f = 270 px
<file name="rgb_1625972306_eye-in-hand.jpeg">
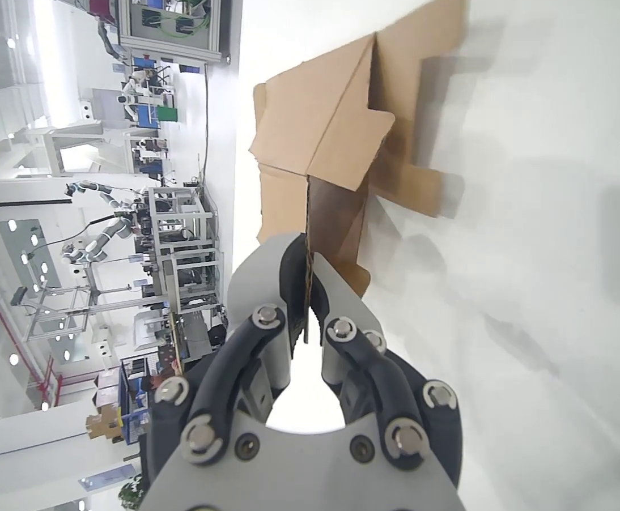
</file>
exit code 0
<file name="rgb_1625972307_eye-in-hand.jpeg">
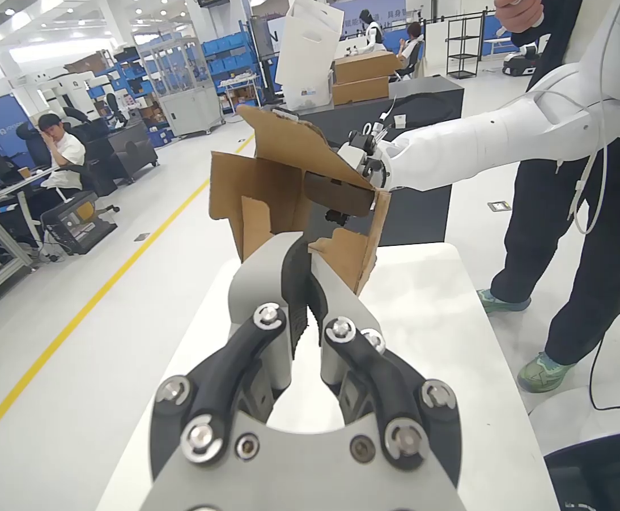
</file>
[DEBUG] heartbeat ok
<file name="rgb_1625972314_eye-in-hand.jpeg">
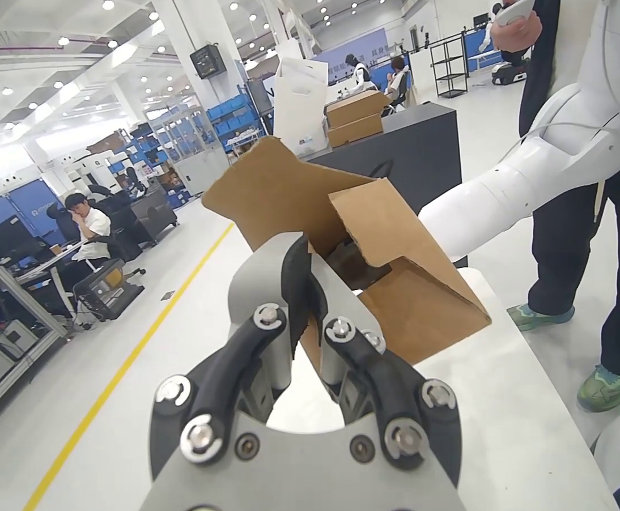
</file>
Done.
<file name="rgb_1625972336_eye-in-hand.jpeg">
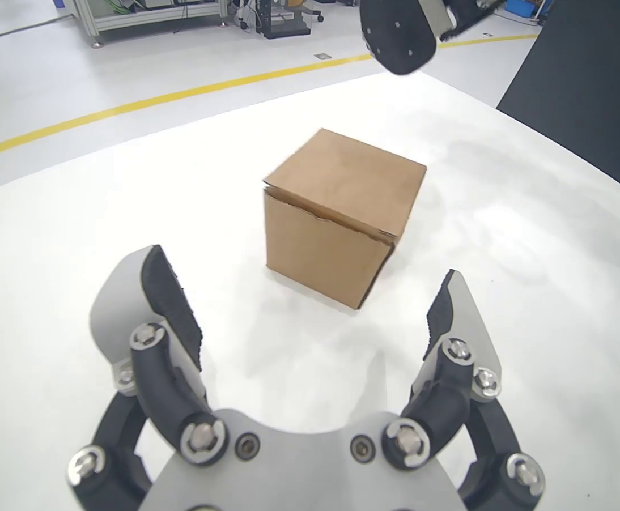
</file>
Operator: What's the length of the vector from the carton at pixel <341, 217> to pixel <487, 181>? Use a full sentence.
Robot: The distance separating the carton at pixel <341, 217> and pixel <487, 181> is roughly 0.27 metres.
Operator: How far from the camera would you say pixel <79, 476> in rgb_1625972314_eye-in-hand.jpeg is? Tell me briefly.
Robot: The depth of pixel <79, 476> in rgb_1625972314_eye-in-hand.jpeg is 1.20 metres.
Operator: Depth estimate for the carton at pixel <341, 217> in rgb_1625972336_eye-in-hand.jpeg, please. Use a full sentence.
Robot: The carton at pixel <341, 217> in rgb_1625972336_eye-in-hand.jpeg sits 0.15 metres from the camera.
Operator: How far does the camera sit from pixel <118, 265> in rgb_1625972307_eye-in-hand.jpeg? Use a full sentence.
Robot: The camera is separated from pixel <118, 265> in rgb_1625972307_eye-in-hand.jpeg by 2.10 metres.
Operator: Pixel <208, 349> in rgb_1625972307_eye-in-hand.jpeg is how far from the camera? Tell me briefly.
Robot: The scene depth at pixel <208, 349> in rgb_1625972307_eye-in-hand.jpeg is 0.53 metres.
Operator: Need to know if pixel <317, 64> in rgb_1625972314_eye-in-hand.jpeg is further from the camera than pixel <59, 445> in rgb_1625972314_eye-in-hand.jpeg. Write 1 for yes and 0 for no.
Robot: 0
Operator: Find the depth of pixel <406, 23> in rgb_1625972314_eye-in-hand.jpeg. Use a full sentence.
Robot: The distance between the lens and pixel <406, 23> in rgb_1625972314_eye-in-hand.jpeg is 5.85 metres.
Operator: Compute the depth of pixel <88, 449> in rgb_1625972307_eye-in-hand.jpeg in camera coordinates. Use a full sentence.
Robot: From the lens, pixel <88, 449> in rgb_1625972307_eye-in-hand.jpeg is about 1.02 metres away.
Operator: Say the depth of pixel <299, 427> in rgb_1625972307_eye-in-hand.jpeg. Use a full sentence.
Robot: The estimated depth of pixel <299, 427> in rgb_1625972307_eye-in-hand.jpeg from the camera is 0.40 metres.
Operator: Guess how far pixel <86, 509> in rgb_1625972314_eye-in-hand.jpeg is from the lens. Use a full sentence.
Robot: Measured from the camera, pixel <86, 509> in rgb_1625972314_eye-in-hand.jpeg is 1.05 metres away.
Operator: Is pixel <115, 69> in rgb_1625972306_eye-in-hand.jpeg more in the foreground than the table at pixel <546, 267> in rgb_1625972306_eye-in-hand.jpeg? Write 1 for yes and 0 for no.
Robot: 0
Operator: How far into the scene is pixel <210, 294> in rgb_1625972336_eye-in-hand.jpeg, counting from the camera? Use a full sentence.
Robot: Relative to the camera, pixel <210, 294> in rgb_1625972336_eye-in-hand.jpeg sits at a depth of 0.20 metres.
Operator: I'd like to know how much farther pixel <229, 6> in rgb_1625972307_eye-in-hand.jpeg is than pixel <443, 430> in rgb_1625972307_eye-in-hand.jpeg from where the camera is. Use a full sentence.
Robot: Pixel <229, 6> in rgb_1625972307_eye-in-hand.jpeg sits deeper in the scene than pixel <443, 430> in rgb_1625972307_eye-in-hand.jpeg, by 4.96 metres.
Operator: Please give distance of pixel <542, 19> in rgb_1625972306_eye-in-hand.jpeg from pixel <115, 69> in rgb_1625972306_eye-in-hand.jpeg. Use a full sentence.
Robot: Pixel <115, 69> in rgb_1625972306_eye-in-hand.jpeg lies at a distance from pixel <542, 19> in rgb_1625972306_eye-in-hand.jpeg of about 8.02 metres.
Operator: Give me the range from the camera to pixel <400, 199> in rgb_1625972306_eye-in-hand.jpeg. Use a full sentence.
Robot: Pixel <400, 199> in rgb_1625972306_eye-in-hand.jpeg has a depth from the camera of 0.15 metres.
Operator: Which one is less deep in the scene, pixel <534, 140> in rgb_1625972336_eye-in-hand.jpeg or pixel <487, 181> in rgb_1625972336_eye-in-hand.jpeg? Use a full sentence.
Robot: Between pixel <534, 140> in rgb_1625972336_eye-in-hand.jpeg and pixel <487, 181> in rgb_1625972336_eye-in-hand.jpeg, the one more in the foreground is pixel <487, 181> in rgb_1625972336_eye-in-hand.jpeg.
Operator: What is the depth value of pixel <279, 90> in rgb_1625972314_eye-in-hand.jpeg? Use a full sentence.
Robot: The camera's distance to pixel <279, 90> in rgb_1625972314_eye-in-hand.jpeg comes out to 1.02 metres.
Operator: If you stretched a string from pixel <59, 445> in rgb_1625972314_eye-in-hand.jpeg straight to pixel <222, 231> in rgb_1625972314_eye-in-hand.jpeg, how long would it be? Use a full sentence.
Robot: Pixel <59, 445> in rgb_1625972314_eye-in-hand.jpeg and pixel <222, 231> in rgb_1625972314_eye-in-hand.jpeg are 2.52 metres apart.
